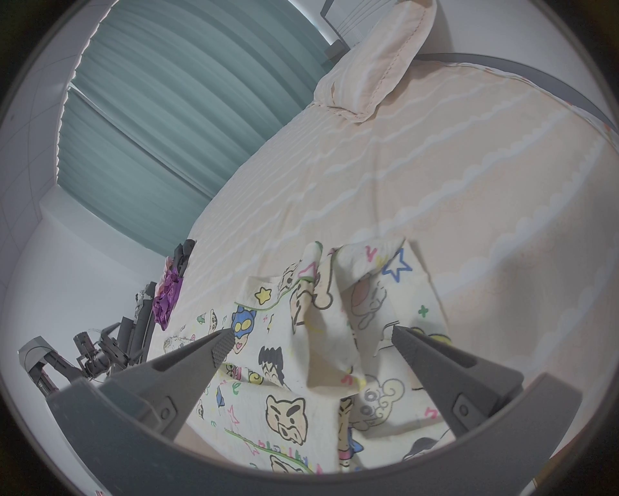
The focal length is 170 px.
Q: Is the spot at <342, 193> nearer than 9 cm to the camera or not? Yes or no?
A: No
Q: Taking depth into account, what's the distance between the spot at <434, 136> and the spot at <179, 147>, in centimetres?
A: Somewhere around 185.5 cm.
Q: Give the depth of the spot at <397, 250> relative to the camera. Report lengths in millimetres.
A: The camera is 126 mm from the spot at <397, 250>.
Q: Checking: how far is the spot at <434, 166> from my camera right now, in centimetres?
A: The depth is 14.3 cm.
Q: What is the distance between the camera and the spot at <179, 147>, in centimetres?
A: It's 115.1 cm away.
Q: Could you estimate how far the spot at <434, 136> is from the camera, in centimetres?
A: It's roughly 15.9 cm from the lens.
